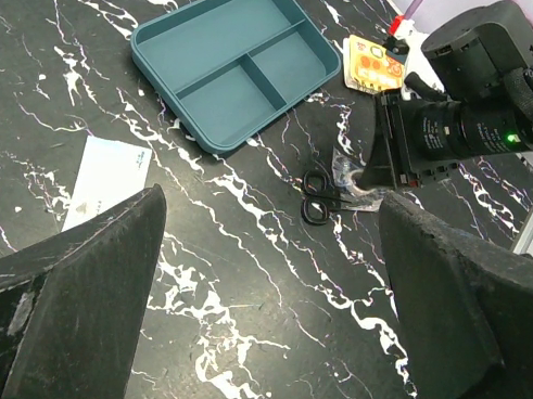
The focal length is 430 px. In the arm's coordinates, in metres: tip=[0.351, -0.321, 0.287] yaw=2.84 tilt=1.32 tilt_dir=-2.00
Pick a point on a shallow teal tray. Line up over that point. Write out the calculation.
Shallow teal tray: pixel (237, 56)
Where the gripper would land: (141, 281)
Offset right in the image ≈ 0.066 m
Offset up in the image ≈ 0.237 m
Image right, in the arm's axes = (cos(yaw), sin(yaw)) = (cos(2.84), sin(2.84)) = (-0.955, 0.297)
Image up, in the arm's axes = (-sin(yaw), cos(yaw)) = (-0.297, -0.955)
Move = offset right × image right + offset up × image up = 0.066 × (-0.955, 0.297) + 0.237 × (-0.297, -0.955) = (-0.133, -0.207) m
Target = tip + move = (0.351, -0.321) + (-0.133, -0.207) = (0.218, -0.528) m
Length of the move = √((-0.133)² + (-0.207)²) = 0.246 m
Lined up before the move (within 0.02 m)? 0.246 ≥ 0.02, so no
